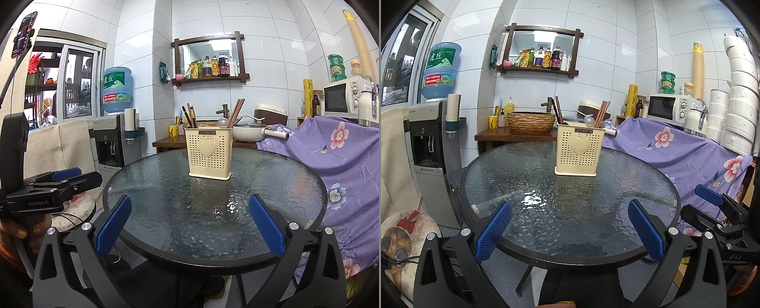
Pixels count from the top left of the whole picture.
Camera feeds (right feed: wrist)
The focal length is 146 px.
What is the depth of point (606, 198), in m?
0.36
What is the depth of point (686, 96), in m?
0.71
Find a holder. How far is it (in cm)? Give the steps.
Pixel: (579, 151)
Edges: (557, 148), (600, 151)
Size in pixels = sqrt((600 - 557)**2 + (151 - 148)**2) = 43 px
Actual size ~ 13.1 cm
Depth = focal length * actual size / size in pixels = 146 * 13.1 / 43 = 44.5 cm
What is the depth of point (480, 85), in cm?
79.3
